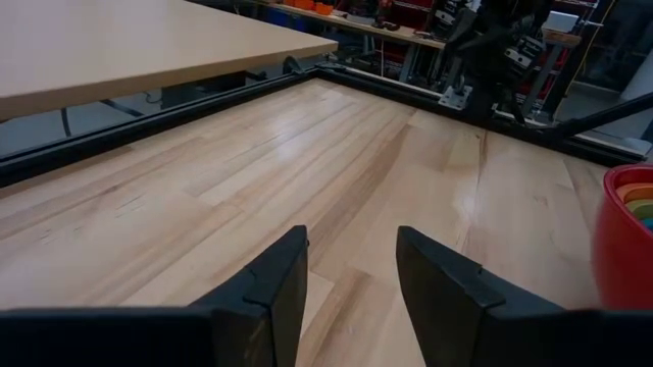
From the tips of the fingers, how far forward along the approach axis is the red bowl at (622, 244)? -> approx. 9.4 centimetres
Is the red bowl at (622, 244) left or right of the gripper, and by how much? -> 18.4 centimetres right
